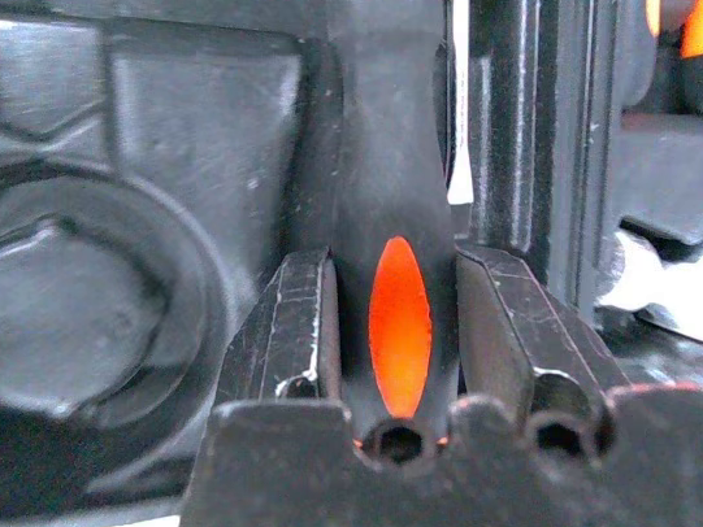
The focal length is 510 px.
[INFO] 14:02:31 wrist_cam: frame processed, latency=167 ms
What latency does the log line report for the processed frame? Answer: The log line reports a latency of 167 ms.
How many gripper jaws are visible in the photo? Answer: There are two gripper jaws visible.
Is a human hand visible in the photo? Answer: No, a human hand is not visible in the photo.
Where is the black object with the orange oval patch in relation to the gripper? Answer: The black object with the orange oval patch is between the jaws of the gripper.
Tell me the distance between the camera and point <7, 121>. Use inches. Tell me briefly. Answer: The camera sees point <7, 121> at a depth of 3.0 inches.
